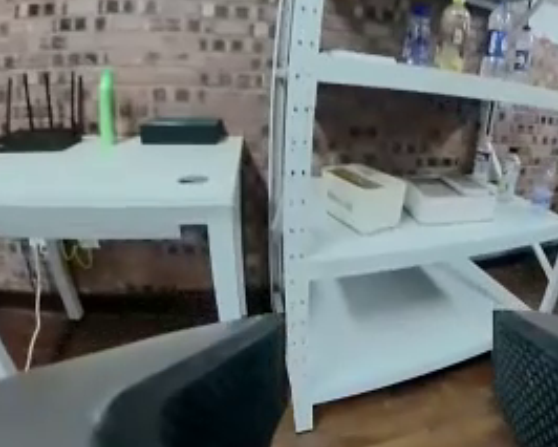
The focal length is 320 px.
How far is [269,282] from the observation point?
1.42 metres

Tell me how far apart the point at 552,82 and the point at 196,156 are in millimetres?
1713

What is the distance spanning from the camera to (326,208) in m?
0.85

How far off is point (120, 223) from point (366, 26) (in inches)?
39.53

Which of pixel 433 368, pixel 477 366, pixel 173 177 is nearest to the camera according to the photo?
pixel 173 177

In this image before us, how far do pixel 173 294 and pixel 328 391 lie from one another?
0.81 metres

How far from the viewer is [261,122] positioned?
3.746 ft

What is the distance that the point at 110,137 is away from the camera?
97.0 centimetres

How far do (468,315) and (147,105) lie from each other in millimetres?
1358

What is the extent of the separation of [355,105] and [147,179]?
30.47 inches

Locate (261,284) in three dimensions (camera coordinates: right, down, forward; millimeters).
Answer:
(-80, 259, 1425)

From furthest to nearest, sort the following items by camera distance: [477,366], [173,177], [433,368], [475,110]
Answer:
[475,110] → [477,366] → [433,368] → [173,177]

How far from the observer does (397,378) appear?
0.88 m

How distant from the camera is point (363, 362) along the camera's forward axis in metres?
0.91

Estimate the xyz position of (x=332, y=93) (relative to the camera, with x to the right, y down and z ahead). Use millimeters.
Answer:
(176, -474, 1095)

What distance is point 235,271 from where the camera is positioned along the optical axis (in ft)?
2.41

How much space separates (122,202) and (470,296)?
3.879 ft

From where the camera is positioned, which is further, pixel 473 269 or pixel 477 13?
pixel 473 269

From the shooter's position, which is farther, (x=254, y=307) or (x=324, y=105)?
(x=254, y=307)

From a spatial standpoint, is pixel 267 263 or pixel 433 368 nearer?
pixel 433 368

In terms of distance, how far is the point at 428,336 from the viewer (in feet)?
3.14

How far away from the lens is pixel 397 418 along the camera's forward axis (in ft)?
2.94

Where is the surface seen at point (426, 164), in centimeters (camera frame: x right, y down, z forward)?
(62.8, -24.7, 125.0)
